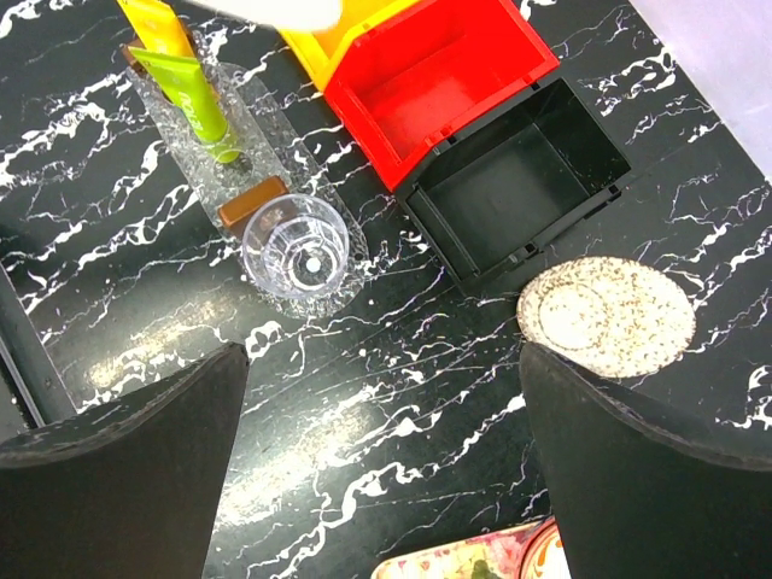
How far is it, along the gripper's heading, from the fingertips to the yellow tube at <159, 29>? Answer in cm.
28.5 cm.

Before grasping the tray at <425, 72>, does the gripper need to go left? Return a boolean.
False

Does the yellow tube at <159, 29> appear on the right-hand side relative to the gripper? Return a boolean.
False

How far does the green tube at <177, 75> lie from the point of view of this shot? Answer in cm.
32.6 cm.

For alignment with the green tube at <177, 75>, what lateral step should the arm take? Answer in cm.
14.6 cm left.

